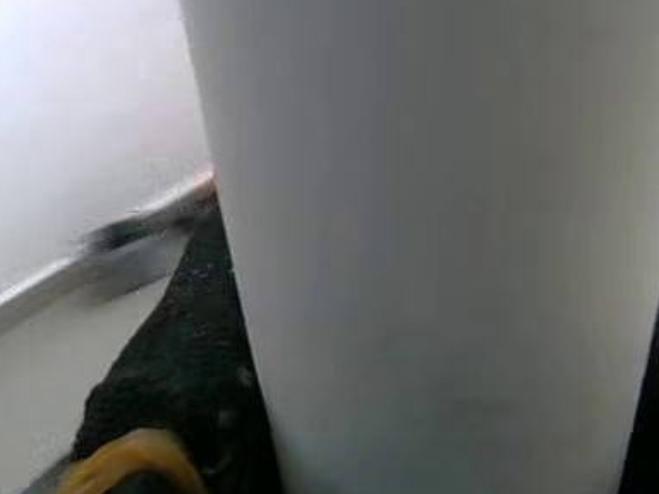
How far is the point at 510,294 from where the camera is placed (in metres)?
0.053

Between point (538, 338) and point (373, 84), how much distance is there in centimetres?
2.4

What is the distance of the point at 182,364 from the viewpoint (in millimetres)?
61

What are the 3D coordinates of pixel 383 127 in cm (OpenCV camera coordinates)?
(0.4, -0.8, 4.8)

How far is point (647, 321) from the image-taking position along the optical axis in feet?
0.182

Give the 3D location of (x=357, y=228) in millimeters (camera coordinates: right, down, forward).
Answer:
(2, -1, 52)

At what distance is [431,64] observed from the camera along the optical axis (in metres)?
0.045

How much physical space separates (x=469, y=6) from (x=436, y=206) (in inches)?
0.59

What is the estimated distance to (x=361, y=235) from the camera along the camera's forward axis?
0.052m

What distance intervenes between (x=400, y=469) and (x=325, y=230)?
20mm

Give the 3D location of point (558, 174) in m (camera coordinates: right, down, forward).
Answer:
(0.017, -0.005, 0.050)

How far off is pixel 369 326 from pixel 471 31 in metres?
0.023

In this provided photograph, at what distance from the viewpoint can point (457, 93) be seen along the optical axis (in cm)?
4.6

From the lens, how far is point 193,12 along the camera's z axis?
0.173ft

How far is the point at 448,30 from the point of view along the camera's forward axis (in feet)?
0.141

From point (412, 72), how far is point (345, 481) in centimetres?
3.4

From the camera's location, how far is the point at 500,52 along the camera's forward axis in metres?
0.044
